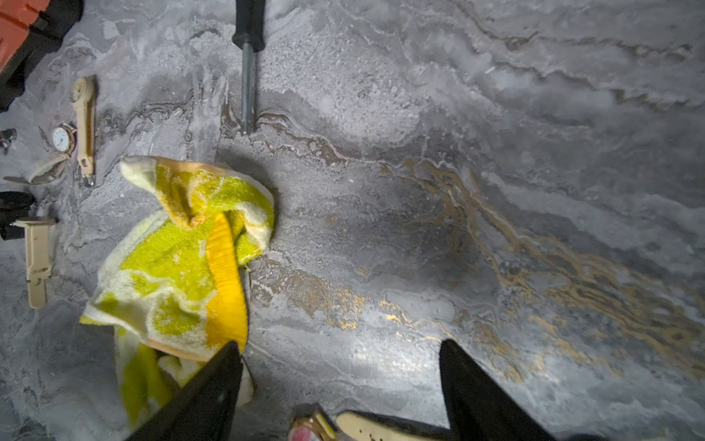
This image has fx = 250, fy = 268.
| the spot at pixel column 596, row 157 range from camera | 11.8 centimetres. |
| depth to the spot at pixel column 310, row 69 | 18.0 centimetres. |
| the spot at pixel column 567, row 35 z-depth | 12.4 centimetres. |
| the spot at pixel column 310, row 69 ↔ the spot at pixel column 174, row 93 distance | 15.0 centimetres. |
